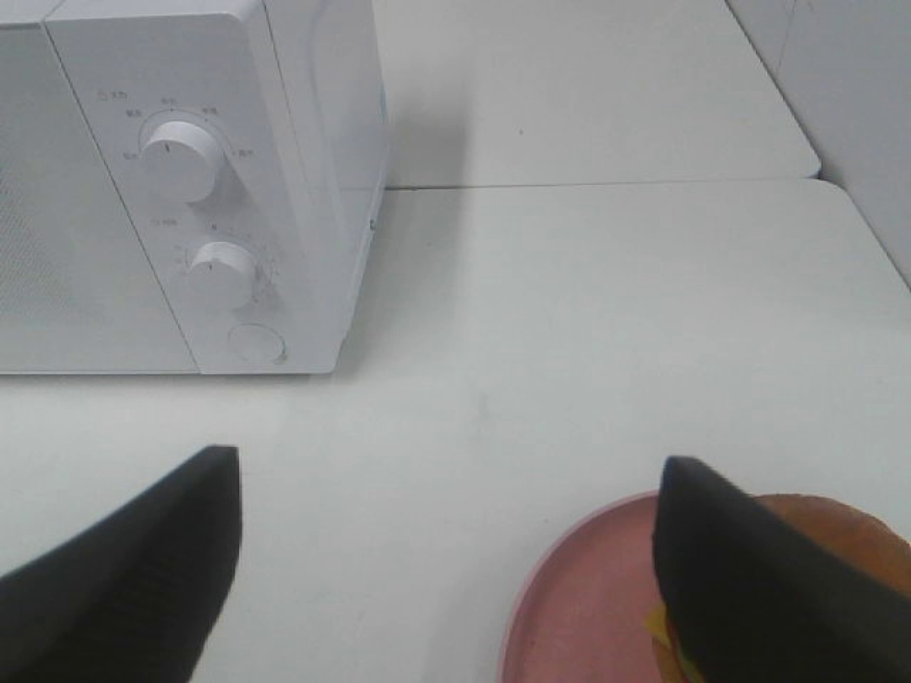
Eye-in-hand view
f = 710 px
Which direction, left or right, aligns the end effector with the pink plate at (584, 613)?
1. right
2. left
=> 1.
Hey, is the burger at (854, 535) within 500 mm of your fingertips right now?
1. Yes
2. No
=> 1.
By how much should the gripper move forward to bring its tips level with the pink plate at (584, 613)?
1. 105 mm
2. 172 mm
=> 2.
